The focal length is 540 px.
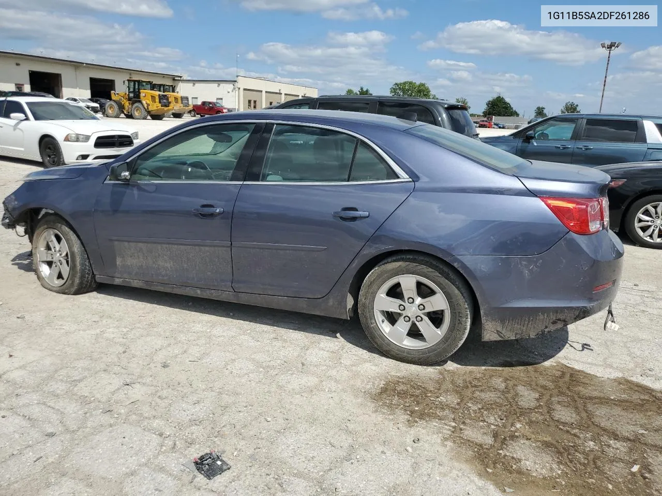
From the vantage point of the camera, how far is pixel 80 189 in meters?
4.53

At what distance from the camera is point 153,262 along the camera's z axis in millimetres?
4305

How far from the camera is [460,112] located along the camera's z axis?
8.84 m

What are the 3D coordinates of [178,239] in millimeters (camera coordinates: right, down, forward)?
(-1158, -61, 4129)

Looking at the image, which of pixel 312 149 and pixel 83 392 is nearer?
pixel 83 392

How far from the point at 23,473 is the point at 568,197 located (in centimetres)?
320

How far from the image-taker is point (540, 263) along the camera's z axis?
323 cm

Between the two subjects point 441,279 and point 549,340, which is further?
point 549,340

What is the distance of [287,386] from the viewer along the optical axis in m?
3.33

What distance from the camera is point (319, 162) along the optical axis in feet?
12.4

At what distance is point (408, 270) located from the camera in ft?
11.4

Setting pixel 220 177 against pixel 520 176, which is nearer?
pixel 520 176

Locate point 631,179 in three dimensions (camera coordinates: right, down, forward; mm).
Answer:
(3915, -899, 7094)

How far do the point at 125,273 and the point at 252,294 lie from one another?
1.19 metres

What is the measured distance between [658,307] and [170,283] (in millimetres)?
4272

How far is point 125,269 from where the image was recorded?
445 cm

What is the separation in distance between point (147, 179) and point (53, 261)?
128cm

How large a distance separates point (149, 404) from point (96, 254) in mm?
1908

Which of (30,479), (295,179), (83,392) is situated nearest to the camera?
(30,479)

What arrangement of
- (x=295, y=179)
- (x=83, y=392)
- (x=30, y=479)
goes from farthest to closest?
(x=295, y=179) → (x=83, y=392) → (x=30, y=479)

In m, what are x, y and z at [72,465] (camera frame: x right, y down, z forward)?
(-1.22, 1.02, 2.56)

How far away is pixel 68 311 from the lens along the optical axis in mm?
4430

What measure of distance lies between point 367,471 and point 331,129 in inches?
89.2
